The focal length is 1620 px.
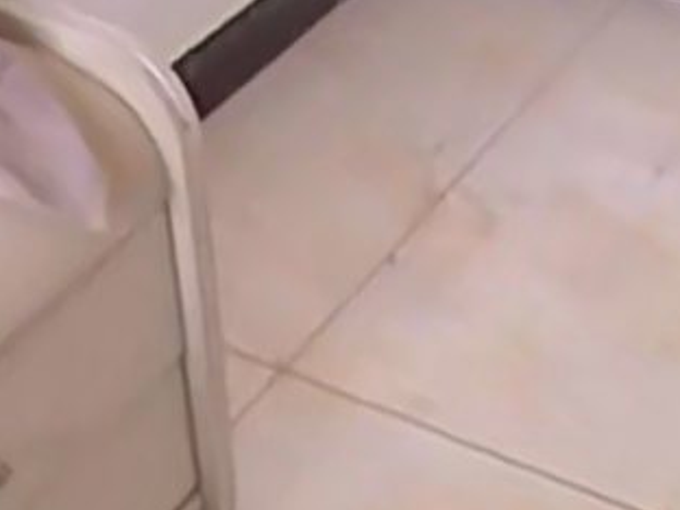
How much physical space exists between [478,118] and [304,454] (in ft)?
1.733

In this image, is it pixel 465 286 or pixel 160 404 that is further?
pixel 465 286

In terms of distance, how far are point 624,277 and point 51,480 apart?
70.2cm

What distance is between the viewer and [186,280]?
1116 mm

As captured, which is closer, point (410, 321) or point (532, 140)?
point (410, 321)

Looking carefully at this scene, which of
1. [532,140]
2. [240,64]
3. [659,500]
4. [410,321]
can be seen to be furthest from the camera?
[240,64]

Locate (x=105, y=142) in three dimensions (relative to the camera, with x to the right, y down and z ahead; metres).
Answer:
(-0.146, -0.071, 1.039)

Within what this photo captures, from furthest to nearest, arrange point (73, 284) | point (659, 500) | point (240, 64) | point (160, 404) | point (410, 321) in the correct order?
1. point (240, 64)
2. point (410, 321)
3. point (659, 500)
4. point (160, 404)
5. point (73, 284)

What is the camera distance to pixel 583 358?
1468 millimetres

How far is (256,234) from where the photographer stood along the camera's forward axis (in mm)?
1571

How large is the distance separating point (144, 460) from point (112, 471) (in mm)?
42

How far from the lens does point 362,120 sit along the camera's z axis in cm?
173.2

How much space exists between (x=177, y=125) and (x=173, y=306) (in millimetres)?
130

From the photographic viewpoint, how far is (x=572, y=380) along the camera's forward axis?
145.8cm

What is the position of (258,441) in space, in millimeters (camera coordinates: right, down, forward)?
(-68, 157, 1393)

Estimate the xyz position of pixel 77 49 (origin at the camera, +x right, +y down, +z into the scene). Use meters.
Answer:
(-0.167, -0.132, 1.053)

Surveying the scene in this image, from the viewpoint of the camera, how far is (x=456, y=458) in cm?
139.3

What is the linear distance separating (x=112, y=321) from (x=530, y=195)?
0.715 m

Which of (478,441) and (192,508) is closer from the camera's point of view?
(192,508)

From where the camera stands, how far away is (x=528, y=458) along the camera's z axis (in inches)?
55.04

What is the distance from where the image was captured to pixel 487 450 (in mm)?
1394

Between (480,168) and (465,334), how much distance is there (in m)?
0.236

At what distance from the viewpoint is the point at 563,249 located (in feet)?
5.240
